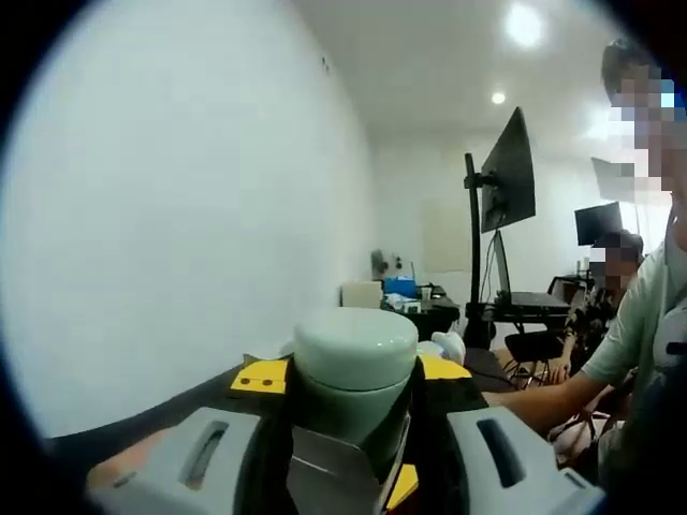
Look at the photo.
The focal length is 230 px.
The stand located at x=474, y=236 is at a depth of 78.8 centimetres.
The spot at x=420, y=145 is at a depth of 226.2 centimetres.
The white wall located at x=183, y=215 is at a depth of 38.7 centimetres.
The spot at x=170, y=298 is at a depth of 35.0 centimetres.
The pale green domed lid located at x=354, y=349 is at a depth of 7.5 centimetres.
